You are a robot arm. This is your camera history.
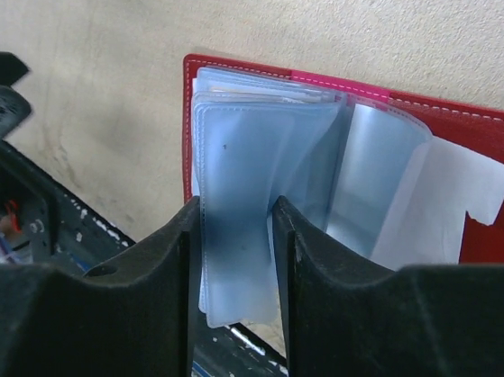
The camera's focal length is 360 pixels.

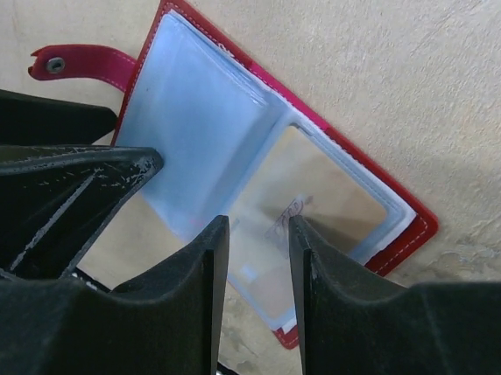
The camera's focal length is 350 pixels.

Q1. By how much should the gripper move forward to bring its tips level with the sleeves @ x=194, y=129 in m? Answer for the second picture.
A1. Looks like 0.041 m.

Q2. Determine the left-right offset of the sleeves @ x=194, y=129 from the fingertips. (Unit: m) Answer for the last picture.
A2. Should be 0.030 m left.

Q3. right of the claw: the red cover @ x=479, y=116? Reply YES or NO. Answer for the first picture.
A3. YES

